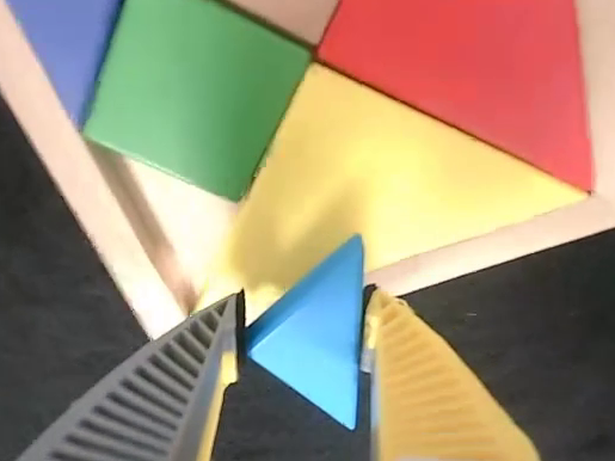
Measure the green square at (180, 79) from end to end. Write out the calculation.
Real size ~ 3.6 cm
Endpoints: (110, 48), (277, 122)
Size in pixels = sqrt((277 - 110)**2 + (122 - 48)**2) = 183 px
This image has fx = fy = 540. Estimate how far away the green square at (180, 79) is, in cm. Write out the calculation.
Distance = focal length * real size / size in pixels = 540 * 3.6 / 183 = 10.6 cm
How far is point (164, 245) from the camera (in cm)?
13.1
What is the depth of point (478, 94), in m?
0.113
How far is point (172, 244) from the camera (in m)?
0.131
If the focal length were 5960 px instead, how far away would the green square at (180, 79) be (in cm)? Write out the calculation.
Distance = focal length * real size / size in pixels = 5960 * 3.6 / 183 = 117.2 cm
